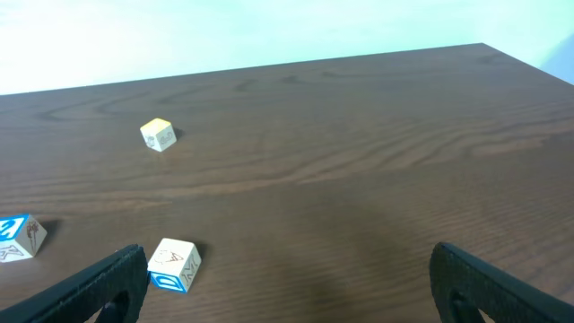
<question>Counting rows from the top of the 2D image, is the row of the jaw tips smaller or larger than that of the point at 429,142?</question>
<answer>larger</answer>
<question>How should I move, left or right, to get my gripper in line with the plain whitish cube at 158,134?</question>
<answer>left</answer>
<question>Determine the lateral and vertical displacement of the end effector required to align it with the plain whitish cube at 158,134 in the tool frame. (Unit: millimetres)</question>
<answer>left 167; down 55</answer>
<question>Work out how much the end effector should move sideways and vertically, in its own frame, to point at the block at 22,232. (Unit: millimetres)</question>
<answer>left 242; down 100</answer>
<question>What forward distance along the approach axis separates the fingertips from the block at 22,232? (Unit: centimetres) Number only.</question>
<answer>14.0</answer>
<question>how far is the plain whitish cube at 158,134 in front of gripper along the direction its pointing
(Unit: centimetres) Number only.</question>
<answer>28.6</answer>
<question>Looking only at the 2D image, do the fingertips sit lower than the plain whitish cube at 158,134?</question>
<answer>yes</answer>
